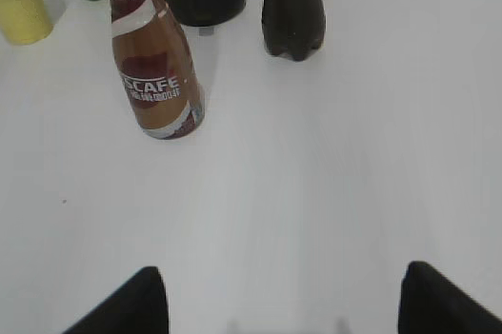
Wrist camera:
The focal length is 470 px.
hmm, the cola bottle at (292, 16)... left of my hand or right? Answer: Right.
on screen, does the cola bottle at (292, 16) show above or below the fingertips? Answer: Above.
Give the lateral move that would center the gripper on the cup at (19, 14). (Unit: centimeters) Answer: Left 23.7 cm.
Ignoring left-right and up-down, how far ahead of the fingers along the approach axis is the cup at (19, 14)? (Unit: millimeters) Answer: 372 mm.
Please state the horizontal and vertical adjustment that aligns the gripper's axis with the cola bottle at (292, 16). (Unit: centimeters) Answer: Right 1.3 cm; up 5.4 cm.
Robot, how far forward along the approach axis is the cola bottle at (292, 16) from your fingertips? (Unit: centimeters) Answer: 31.4 cm.
